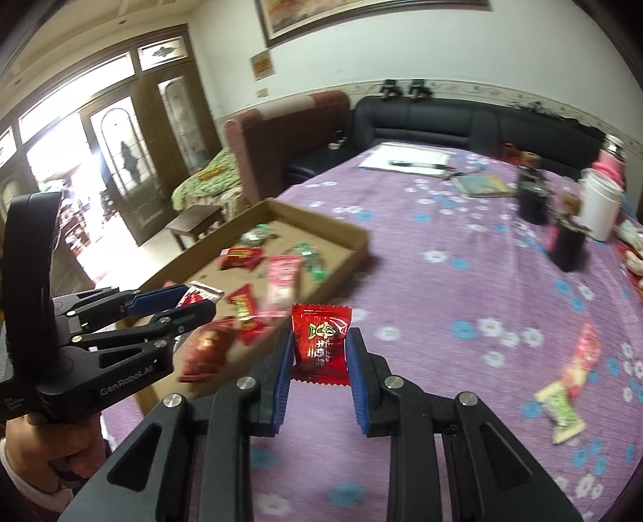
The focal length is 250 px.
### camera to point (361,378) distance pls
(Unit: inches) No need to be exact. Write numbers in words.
Three inches.

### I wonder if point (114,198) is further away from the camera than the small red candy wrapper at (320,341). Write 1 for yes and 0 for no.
1

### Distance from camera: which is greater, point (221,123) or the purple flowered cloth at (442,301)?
Point (221,123).

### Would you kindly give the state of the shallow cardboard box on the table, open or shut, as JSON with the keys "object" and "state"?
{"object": "cardboard box", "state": "open"}

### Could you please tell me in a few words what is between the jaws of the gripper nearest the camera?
A shiny red packet

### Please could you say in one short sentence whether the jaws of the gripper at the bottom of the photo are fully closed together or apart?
The gripper's jaws are apart, with a gap between them.

